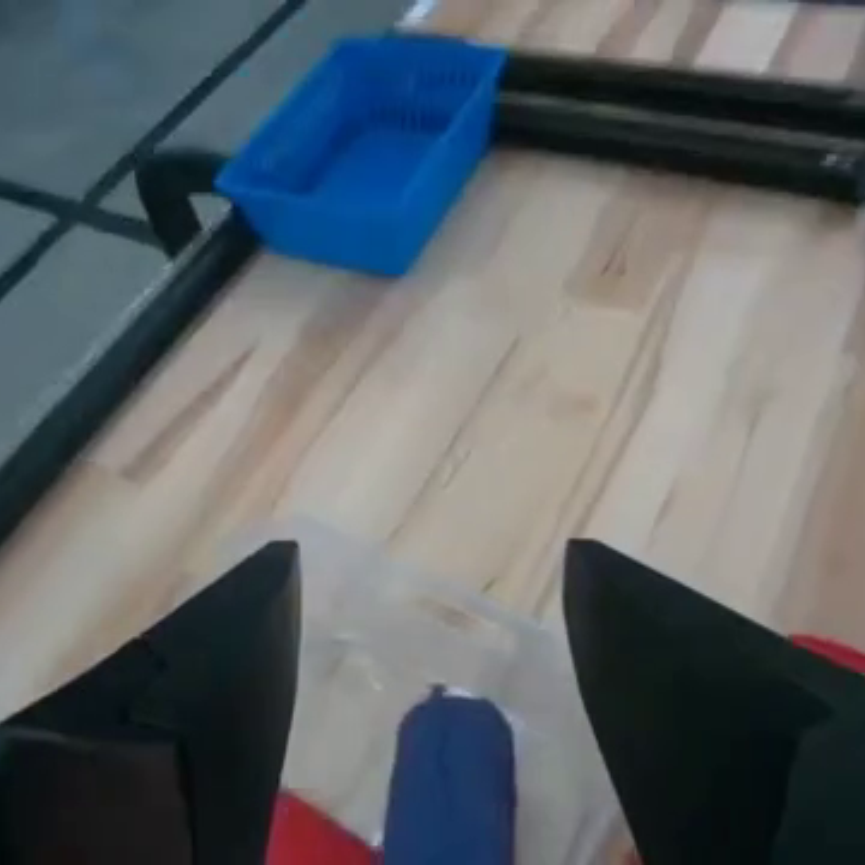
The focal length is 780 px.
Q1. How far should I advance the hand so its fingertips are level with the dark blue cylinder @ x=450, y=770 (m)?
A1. Roughly 0.085 m.

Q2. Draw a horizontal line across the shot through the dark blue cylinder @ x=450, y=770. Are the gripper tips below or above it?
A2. The gripper tips appear above the dark blue cylinder @ x=450, y=770 in the shot.

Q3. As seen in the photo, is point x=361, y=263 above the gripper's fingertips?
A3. Yes.

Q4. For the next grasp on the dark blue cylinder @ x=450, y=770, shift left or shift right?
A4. Confirmed: right.

